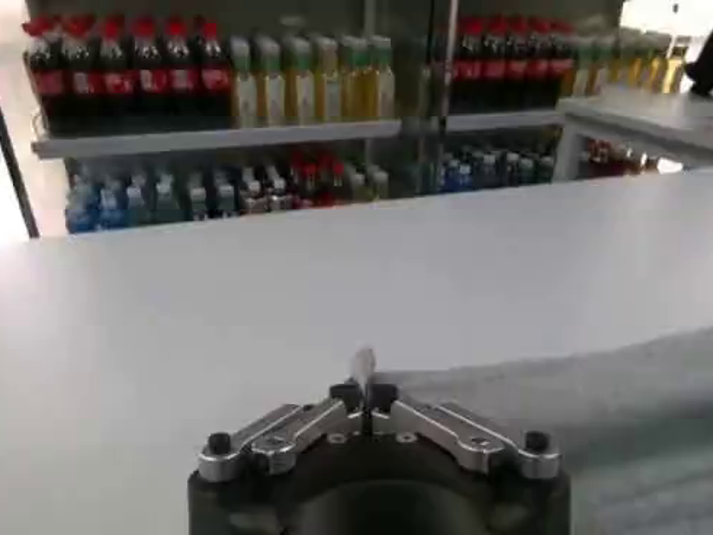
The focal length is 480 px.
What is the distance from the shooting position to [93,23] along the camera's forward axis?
1100 mm

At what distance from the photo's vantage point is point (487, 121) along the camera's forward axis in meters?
1.377

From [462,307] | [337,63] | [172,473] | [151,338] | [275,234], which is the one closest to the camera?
[172,473]

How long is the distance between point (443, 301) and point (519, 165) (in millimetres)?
1274

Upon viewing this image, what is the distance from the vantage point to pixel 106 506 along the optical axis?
20.0 centimetres

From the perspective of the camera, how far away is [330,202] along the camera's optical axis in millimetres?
1333

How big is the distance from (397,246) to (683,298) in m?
0.226

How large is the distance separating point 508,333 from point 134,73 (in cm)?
106.3

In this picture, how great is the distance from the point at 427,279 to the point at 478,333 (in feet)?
0.250

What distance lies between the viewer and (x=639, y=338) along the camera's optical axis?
327 mm

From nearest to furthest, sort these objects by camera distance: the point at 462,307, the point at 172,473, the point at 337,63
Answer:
the point at 172,473, the point at 462,307, the point at 337,63

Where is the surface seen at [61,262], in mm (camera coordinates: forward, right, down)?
(396, -252, -4)

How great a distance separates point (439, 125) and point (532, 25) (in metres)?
0.494

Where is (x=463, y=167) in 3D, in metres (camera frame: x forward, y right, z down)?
(1.438, 0.316, -0.294)

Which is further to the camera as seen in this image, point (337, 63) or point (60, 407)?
point (337, 63)

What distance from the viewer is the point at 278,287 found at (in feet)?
1.216

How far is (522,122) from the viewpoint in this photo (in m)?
1.421

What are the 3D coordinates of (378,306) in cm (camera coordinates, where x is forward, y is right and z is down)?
(35.0, 1.5, 2.8)

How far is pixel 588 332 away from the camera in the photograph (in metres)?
0.330

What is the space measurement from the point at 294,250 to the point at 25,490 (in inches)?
10.42

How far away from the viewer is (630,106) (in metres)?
1.153

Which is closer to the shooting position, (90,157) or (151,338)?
(151,338)
